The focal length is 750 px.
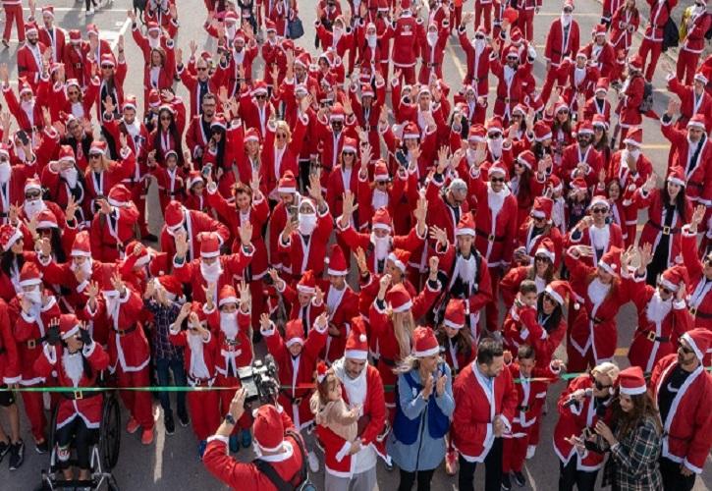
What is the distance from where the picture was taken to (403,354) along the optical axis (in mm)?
6031

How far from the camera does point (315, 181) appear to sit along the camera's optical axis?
754 centimetres

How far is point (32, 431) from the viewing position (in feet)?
22.2

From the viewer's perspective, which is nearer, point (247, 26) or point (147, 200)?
point (147, 200)

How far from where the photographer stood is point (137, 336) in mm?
6516

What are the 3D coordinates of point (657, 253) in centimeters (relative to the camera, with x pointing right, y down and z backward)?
(338, 9, -841)

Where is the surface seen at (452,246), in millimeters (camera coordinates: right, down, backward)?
(911, 14, -7090)

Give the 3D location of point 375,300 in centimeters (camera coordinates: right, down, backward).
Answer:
(17, 46, -633)

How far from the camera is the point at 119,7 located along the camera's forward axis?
1930 cm

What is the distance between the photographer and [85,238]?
269 inches

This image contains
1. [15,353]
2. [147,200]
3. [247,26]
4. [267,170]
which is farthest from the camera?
[247,26]

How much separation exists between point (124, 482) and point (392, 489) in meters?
2.34

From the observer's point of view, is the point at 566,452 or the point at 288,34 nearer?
the point at 566,452

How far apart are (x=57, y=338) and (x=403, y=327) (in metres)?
2.75

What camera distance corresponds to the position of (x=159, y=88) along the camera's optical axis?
12.1 m

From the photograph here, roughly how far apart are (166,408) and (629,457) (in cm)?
413

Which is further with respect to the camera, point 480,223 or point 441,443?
point 480,223

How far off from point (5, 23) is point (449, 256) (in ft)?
47.0

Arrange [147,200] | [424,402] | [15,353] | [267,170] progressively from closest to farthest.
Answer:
[424,402] → [15,353] → [267,170] → [147,200]

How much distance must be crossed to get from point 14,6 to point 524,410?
14.5 m

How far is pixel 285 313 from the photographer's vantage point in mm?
8023

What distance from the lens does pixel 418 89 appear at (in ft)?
34.1

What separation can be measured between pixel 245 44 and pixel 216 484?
7.84 metres
